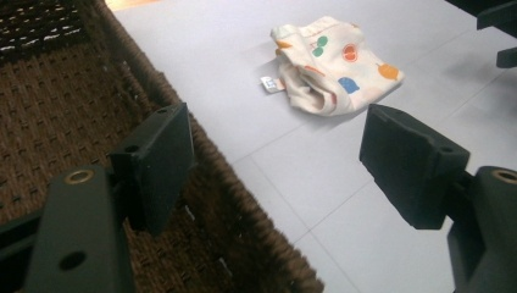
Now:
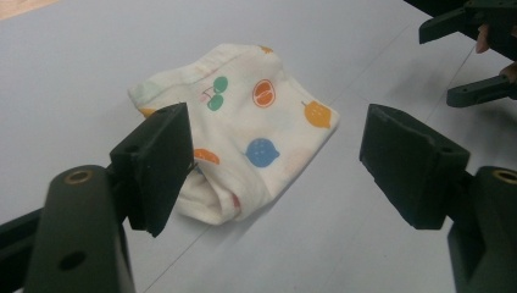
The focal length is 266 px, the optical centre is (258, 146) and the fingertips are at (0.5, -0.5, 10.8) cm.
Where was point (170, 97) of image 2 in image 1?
[294, 39]
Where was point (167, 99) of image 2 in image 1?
[292, 40]
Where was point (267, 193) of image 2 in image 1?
[352, 104]
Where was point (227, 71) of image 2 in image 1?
[328, 33]
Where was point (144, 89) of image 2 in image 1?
[280, 31]
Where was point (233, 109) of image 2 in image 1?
[329, 58]
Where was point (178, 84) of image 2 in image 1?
[298, 34]
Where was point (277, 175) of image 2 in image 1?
[358, 98]
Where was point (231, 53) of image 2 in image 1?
[331, 22]
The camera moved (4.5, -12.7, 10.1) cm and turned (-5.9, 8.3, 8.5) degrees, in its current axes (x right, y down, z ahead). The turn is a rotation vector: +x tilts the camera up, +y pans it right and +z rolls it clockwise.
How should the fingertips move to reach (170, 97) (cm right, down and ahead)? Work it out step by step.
Same point in image 1: (294, 39)
Lens distortion: small
Without the rotation = (294, 39) rotated by (5.9, -8.3, -8.5) degrees = (237, 5)
Shift in y = 5 - 97 = -92 px
Pixels from centre = 5 - 146 = -141 px
Depth = (focal length * move down - pixels from centre * move ahead) / shift = (266 * (-12.7) - (-141) * 10.1) / (-92) = (-3378.2 - (-1424.1)) / (-92) = -1954.1 / (-92) = 21.2 cm
Right of the camera = (x - centre x) * depth / focal length = (170 - 258) * 21.2 / 266 = -7.0 cm
Down from the camera = (y - centre y) * depth / focal length = (97 - 146) * 21.2 / 266 = -3.9 cm
Offset = (right, down, depth) - fingertips = (-7.0, -3.9, 21.2) - (0.5, -0.5, 10.8) = (-7.5, -3.4, 10.4) cm
Between the fingers? no
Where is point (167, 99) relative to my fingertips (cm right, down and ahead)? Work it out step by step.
Same point in image 1: (292, 40)
Lens distortion: small
Without the rotation = (292, 40) rotated by (5.9, -8.3, -8.5) degrees = (235, 6)
Shift in y = 6 - 99 = -93 px
Pixels from centre = 6 - 146 = -140 px
Depth = (focal length * move down - pixels from centre * move ahead) / shift = (266 * (-12.7) - (-140) * 10.1) / (-93) = (-3378.2 - (-1414)) / (-93) = -1964.2 / (-93) = 21.1 cm
Right of the camera = (x - centre x) * depth / focal length = (167 - 258) * 21.1 / 266 = -7.2 cm
Down from the camera = (y - centre y) * depth / focal length = (99 - 146) * 21.1 / 266 = -3.7 cm
Offset = (right, down, depth) - fingertips = (-7.2, -3.7, 21.1) - (0.5, -0.5, 10.8) = (-7.7, -3.2, 10.3) cm
Between the fingers? no
